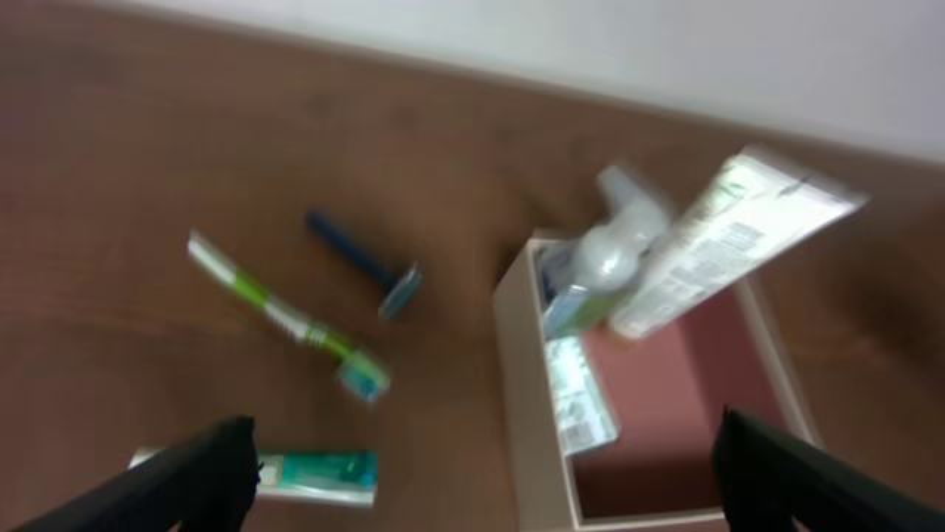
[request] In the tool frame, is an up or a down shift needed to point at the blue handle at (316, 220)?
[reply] down
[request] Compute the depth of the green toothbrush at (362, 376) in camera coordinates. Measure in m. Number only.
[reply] 0.353
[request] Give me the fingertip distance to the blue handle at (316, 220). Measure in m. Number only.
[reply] 0.348
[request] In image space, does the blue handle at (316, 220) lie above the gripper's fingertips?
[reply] yes
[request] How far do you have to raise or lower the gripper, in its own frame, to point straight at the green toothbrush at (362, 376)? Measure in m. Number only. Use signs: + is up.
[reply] -0.156
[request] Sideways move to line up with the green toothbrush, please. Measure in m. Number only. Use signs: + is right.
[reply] -0.084
